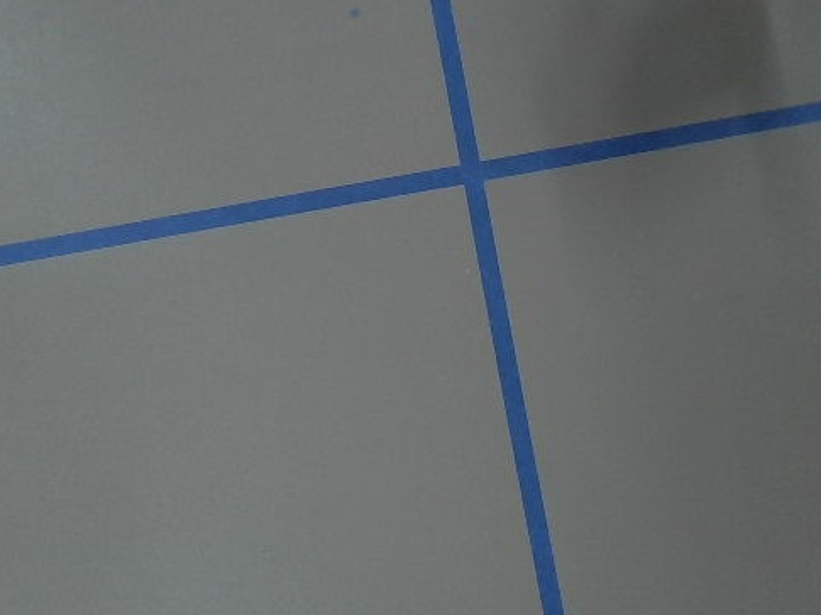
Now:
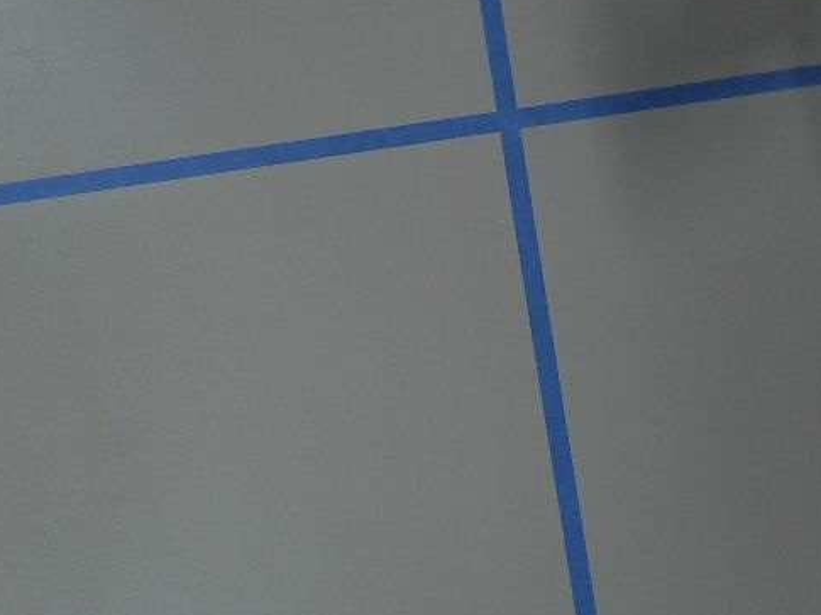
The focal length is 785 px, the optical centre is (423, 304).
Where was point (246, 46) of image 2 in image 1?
[219, 109]
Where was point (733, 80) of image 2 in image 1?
[687, 128]
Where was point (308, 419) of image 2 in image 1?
[287, 466]
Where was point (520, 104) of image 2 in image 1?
[483, 157]
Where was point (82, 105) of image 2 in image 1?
[63, 170]
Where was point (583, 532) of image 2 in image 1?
[555, 569]
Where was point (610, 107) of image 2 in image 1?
[569, 158]
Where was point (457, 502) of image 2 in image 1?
[433, 543]
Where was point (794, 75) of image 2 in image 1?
[746, 122]
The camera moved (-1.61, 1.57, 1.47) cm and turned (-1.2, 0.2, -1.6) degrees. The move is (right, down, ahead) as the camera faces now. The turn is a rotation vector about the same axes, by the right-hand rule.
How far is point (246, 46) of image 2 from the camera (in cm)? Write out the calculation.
Same point in image 1: (219, 109)
Lens distortion: small
With the camera's turn undone = (219, 109) rotated by (1.2, -0.2, 1.6) degrees = (221, 86)
Parallax in y = 86 − 46 = 40 px
Pixels from centre = 86 − 304 = -218 px
Depth = (focal length × move down − pixels from centre × move ahead) ÷ parallax = (785 × 1.57 − (-218) × 1.47) ÷ 40 = (1232.45 − (-320.46)) ÷ 40 = 1552.91 ÷ 40 = 38.8 cm
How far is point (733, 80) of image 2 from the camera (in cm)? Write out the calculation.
Same point in image 1: (687, 128)
Lens distortion: small
With the camera's turn undone = (687, 128) rotated by (1.2, -0.2, 1.6) degrees = (690, 118)
Parallax in x = 690 − 733 = -43 px
Pixels from centre = 690 − 423 = 267 px
Depth = (focal length × move right − pixels from centre × move ahead) ÷ parallax = (785 × (-1.61) − 267 × 1.47) ÷ (-43) = (-1263.85 − 392.49) ÷ (-43) = -1656.34 ÷ (-43) = 38.5 cm
